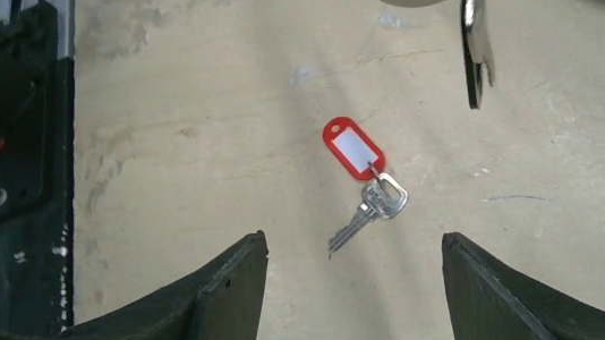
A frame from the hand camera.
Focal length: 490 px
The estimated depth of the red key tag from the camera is 295 mm.
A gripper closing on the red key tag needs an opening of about 22 mm.
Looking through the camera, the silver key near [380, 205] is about 275 mm away.
